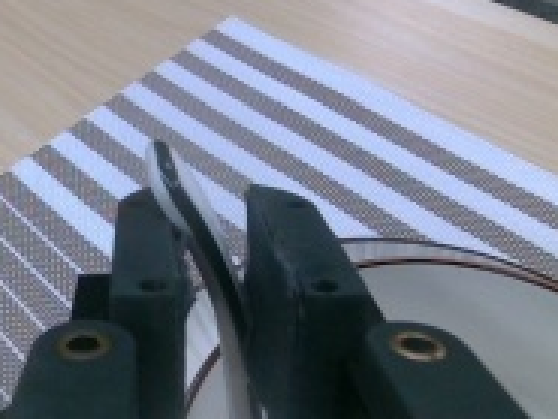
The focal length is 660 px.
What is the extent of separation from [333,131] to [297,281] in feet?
0.742

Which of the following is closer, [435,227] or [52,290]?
[52,290]

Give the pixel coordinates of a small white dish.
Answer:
(209, 272)

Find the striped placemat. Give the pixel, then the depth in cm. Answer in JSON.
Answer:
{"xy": [13, 248], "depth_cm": 25.4}

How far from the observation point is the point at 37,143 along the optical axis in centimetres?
29.3

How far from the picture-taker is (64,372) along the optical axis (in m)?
0.063

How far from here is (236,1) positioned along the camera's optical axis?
0.367 metres

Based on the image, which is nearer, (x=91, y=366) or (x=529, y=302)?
(x=91, y=366)

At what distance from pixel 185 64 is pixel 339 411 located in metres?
0.273

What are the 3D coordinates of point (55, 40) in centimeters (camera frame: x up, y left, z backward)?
(9.3, 12.2, -34.4)

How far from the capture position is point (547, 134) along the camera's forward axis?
11.97 inches

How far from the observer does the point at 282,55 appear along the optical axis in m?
0.336

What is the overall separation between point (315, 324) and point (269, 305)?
0.013 meters

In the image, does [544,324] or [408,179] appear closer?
[544,324]

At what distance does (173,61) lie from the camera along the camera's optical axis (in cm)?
33.3

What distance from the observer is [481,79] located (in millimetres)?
327

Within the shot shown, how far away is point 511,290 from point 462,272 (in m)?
0.011

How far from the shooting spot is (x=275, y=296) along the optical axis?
0.088 meters

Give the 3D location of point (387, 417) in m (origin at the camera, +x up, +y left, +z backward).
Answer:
(-0.020, -0.010, -0.068)

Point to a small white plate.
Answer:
[514,354]
